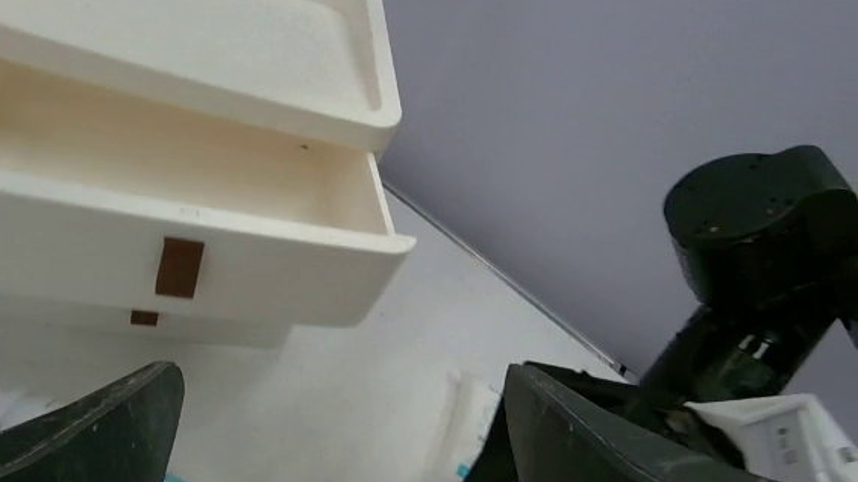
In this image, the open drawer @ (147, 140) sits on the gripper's left.
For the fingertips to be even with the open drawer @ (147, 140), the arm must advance 275 mm.
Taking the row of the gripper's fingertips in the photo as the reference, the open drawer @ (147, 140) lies above it.
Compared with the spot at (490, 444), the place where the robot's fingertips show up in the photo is higher.
